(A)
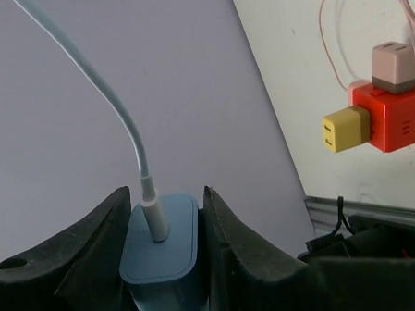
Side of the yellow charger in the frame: right.
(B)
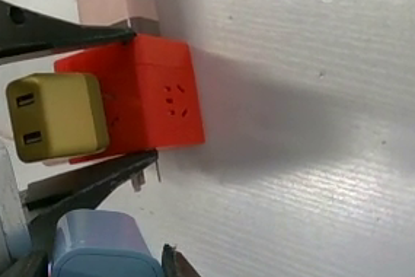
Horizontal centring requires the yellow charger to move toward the right.
